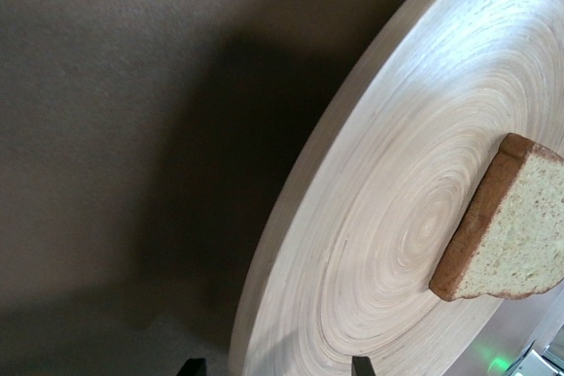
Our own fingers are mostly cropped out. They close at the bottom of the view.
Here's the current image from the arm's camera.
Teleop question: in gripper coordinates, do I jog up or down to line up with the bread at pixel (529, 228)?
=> up
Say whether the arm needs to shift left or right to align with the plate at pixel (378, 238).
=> right
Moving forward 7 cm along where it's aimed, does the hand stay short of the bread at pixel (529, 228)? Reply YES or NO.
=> YES
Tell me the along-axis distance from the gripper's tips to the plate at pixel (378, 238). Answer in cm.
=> 3.5
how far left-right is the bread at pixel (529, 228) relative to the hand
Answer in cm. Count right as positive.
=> 16.5
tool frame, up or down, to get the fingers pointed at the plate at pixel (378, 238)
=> up
